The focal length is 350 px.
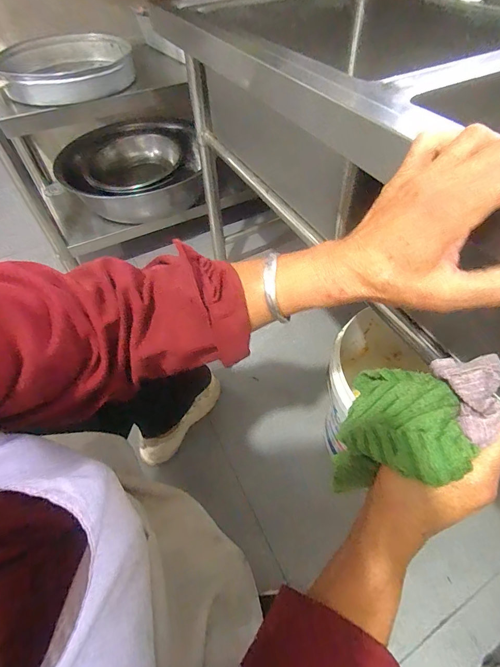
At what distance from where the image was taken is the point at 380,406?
32.4cm

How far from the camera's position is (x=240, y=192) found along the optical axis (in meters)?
1.25

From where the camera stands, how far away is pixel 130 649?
25.8 cm

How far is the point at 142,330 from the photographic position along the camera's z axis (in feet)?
0.98

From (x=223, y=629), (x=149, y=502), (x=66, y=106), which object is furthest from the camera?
(x=66, y=106)

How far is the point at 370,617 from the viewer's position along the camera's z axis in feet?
0.89

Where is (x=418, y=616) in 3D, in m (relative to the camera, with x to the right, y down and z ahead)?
(0.330, 0.541, 0.730)

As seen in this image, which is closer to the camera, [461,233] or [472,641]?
[461,233]

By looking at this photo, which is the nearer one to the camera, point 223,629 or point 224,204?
point 223,629

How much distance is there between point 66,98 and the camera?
83.7cm

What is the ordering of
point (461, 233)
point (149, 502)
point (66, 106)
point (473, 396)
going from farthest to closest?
point (66, 106) > point (149, 502) > point (473, 396) > point (461, 233)

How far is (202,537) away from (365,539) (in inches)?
13.07

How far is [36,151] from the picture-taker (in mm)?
1222

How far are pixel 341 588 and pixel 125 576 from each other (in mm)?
161

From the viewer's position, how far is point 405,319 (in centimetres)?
45.1

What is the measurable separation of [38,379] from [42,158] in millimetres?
1376

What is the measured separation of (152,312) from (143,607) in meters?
0.22

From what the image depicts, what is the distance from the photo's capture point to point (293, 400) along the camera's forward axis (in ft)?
3.22

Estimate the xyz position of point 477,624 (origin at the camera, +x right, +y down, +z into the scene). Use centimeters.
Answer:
(43.3, 54.0, 71.0)

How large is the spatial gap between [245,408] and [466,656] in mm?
635

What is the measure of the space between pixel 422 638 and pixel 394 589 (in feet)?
2.02

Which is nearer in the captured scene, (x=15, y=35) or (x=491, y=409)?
(x=491, y=409)

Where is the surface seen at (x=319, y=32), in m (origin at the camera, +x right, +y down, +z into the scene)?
(0.165, -0.716, 0.751)
